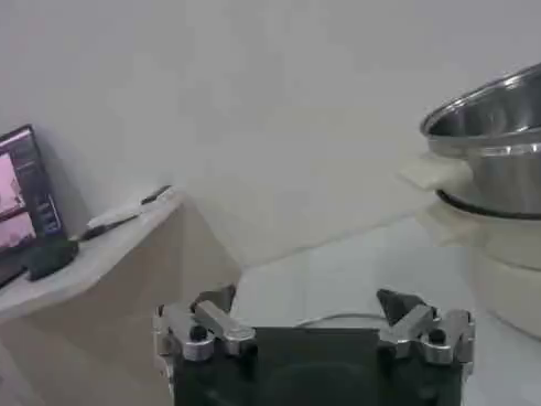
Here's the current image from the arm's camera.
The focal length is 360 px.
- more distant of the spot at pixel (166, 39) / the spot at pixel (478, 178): spot at pixel (166, 39)
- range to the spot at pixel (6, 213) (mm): 775
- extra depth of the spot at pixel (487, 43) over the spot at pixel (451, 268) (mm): 78
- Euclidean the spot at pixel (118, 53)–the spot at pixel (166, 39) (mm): 100
